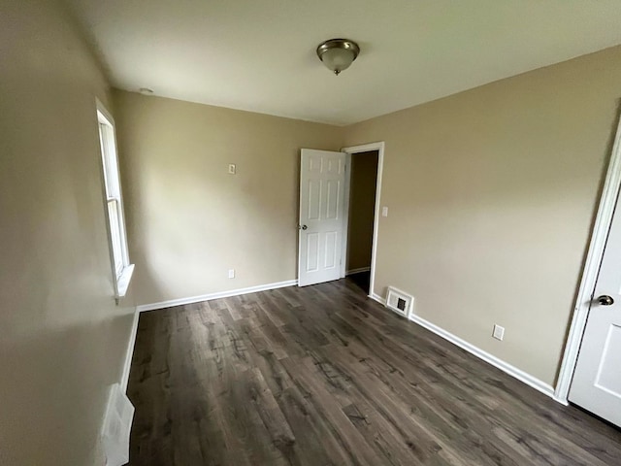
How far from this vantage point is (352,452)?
5.05 ft

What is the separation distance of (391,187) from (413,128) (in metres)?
0.70

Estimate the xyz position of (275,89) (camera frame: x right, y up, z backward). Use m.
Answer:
(-0.34, 1.37, -2.53)

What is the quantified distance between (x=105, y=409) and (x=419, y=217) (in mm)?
3002

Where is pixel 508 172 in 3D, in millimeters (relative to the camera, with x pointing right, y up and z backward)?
(1606, 491, -2145)

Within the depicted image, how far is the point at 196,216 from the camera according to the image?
10.5ft

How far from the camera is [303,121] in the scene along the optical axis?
12.2ft

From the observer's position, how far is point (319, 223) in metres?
3.99

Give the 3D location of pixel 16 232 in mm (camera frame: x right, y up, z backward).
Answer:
(-841, 1, -759)

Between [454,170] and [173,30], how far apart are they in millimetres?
2484

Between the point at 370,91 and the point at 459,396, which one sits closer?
the point at 459,396

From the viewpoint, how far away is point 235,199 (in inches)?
133

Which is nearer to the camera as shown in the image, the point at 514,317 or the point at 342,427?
the point at 342,427

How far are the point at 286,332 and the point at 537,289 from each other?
2.21 m

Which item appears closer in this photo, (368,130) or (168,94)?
(168,94)

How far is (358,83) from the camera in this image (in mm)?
2324

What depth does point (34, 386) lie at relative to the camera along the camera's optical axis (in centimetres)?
78

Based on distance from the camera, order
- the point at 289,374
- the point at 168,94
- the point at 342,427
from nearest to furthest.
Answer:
the point at 342,427, the point at 289,374, the point at 168,94

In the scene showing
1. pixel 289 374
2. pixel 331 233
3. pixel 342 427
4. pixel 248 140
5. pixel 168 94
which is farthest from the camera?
pixel 331 233

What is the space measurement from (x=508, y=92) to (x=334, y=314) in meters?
2.68

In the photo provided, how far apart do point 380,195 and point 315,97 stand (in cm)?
142

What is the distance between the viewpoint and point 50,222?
0.99 m

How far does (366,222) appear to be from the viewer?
4.66m
